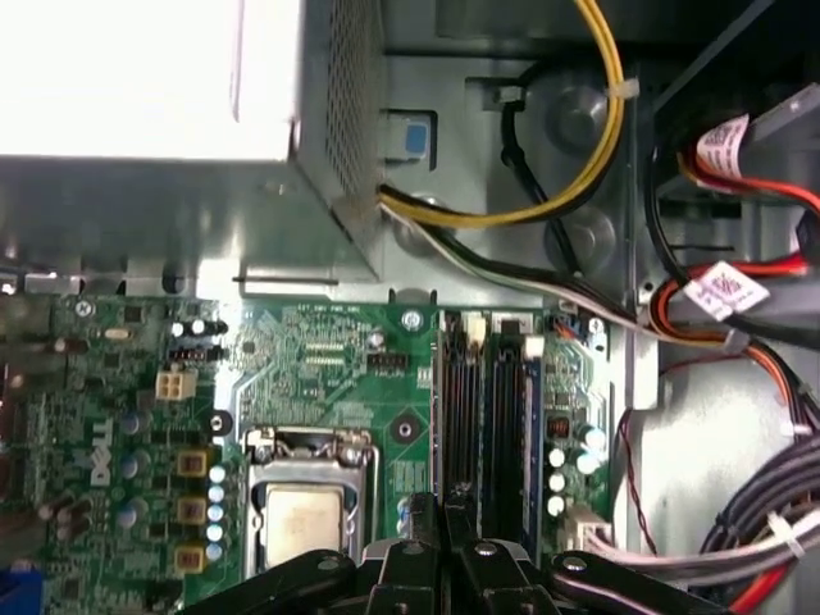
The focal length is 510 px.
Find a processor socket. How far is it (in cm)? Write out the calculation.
Pixel: (305, 514)
Opposite edges: (248, 502), (376, 503)
Apparent size = sqrt((376 - 248)^2 + (503 - 502)^2) = 128 px
Real size ≈ 5.0 cm
Depth = focal length * real size / apparent size = 510 * 5.0 / 128 = 19.9 cm
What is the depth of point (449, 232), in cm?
21.2
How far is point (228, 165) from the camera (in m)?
0.065
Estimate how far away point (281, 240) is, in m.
0.121
